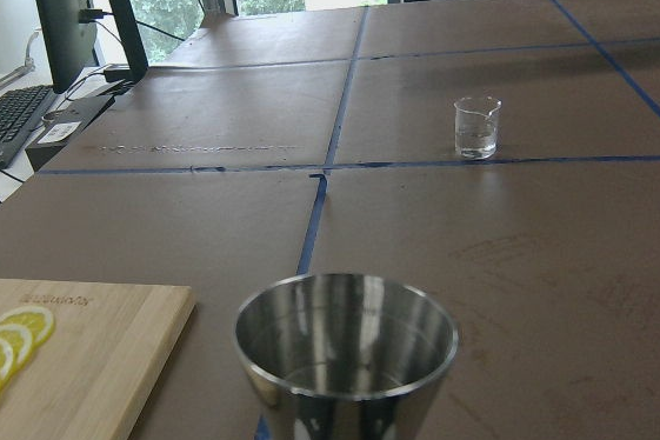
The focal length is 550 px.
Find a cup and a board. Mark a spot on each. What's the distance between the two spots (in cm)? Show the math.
Cup: pixel (477, 125), depth ≈ 61.4 cm
Board: pixel (97, 364), depth ≈ 40.2 cm
Difference across the image ≈ 40.8 cm
Depth difference = 61.4 - 40.2 = 21.2 cm
Straight-line distance = sqrt(difference across the image^2 + depth difference^2) = sqrt(40.8^2 + 21.2^2) = 46.0 cm
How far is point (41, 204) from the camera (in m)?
0.663
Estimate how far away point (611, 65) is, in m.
0.813
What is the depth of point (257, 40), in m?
1.168
